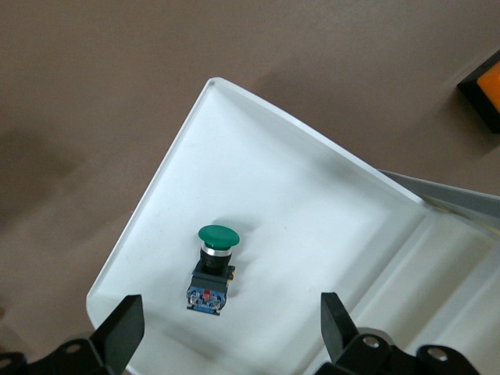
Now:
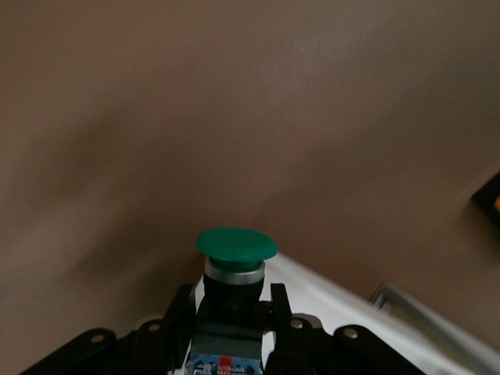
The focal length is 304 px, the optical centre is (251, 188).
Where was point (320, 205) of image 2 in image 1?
[304, 92]
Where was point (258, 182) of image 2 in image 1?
[246, 68]
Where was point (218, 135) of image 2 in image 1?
[210, 21]
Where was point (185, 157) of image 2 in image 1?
[180, 41]
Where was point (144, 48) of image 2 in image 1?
out of view
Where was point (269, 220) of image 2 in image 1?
hidden
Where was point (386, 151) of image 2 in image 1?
[370, 41]
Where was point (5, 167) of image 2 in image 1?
[22, 46]
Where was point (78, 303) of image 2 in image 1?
[84, 175]
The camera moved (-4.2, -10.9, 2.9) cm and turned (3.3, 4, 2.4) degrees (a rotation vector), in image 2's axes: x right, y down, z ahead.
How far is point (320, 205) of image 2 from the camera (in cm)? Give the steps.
Match in image 1: (304, 92)
Lens distortion: small
Corrected for the turn = (304, 92) rotated by (-3.3, -4, -2.4) degrees = (278, 110)
Parallax in y = 110 - 205 = -95 px
Pixels from centre = 110 - 188 = -78 px
Depth = (focal length * move down - pixels from centre * move ahead) / parallax = (304 * (-10.9) - (-78) * 2.9) / (-95) = (-3313.6 - (-226.2)) / (-95) = -3087.4 / (-95) = 32.5 cm
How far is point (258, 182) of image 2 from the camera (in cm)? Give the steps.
Match in image 1: (246, 68)
Lens distortion: small
Corrected for the turn = (246, 68) rotated by (-3.3, -4, -2.4) degrees = (220, 88)
Parallax in y = 88 - 182 = -94 px
Pixels from centre = 88 - 188 = -100 px
Depth = (focal length * move down - pixels from centre * move ahead) / parallax = (304 * (-10.9) - (-100) * 2.9) / (-94) = (-3313.6 - (-290)) / (-94) = -3023.6 / (-94) = 32.2 cm
